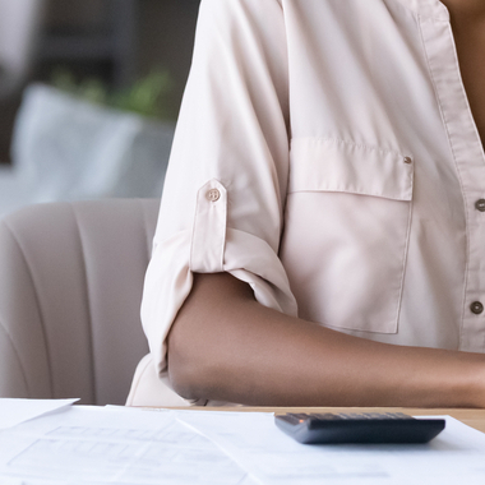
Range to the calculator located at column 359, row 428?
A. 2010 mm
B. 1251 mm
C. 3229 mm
B. 1251 mm

